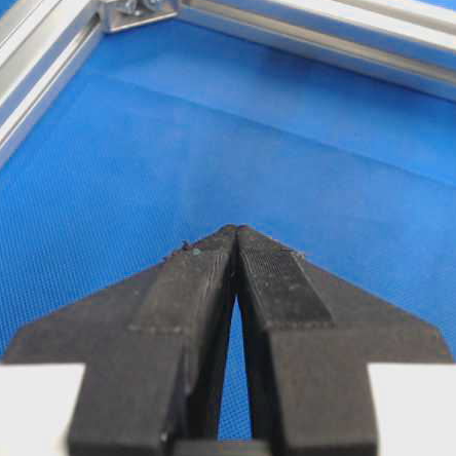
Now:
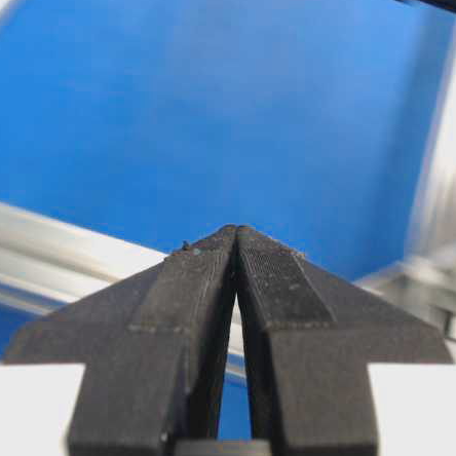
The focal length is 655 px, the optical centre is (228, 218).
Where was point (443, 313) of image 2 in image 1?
out of view
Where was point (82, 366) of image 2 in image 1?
on the gripper
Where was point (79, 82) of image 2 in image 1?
hidden
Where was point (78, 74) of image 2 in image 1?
hidden
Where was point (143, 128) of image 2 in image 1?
out of view
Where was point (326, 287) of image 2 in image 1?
on the gripper
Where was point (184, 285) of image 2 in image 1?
on the gripper
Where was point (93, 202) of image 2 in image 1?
out of view
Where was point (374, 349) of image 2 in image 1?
on the gripper
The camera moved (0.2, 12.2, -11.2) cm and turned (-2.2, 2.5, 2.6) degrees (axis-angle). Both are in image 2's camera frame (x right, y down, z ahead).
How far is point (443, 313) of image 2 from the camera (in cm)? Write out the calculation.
Same point in image 1: out of view, so can't triangulate
Depth by eye ≈ 23.9 cm
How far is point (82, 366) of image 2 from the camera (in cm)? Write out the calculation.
Same point in image 1: it moves with the camera, so can't triangulate
Depth by eye ≈ 7.0 cm
